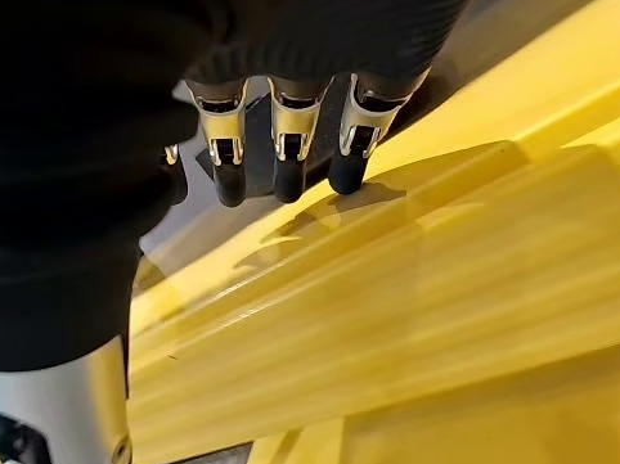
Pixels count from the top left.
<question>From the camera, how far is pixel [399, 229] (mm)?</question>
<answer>111 millimeters.</answer>
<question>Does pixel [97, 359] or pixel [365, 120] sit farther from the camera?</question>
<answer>Pixel [365, 120].</answer>
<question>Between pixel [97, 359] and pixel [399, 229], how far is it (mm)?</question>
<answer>78 millimeters.</answer>
